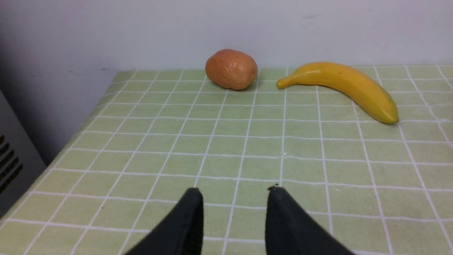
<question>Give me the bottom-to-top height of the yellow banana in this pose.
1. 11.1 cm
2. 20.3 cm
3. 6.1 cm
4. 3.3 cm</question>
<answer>4</answer>
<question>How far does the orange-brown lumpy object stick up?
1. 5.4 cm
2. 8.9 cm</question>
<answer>1</answer>
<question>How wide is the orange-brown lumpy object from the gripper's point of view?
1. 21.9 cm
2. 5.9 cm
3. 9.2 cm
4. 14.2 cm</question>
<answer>2</answer>
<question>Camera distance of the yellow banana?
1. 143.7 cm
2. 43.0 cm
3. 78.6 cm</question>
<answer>2</answer>
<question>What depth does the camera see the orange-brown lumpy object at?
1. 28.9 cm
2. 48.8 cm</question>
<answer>2</answer>
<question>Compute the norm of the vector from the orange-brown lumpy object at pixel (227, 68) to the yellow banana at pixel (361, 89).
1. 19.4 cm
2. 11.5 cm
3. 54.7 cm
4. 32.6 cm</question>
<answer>1</answer>
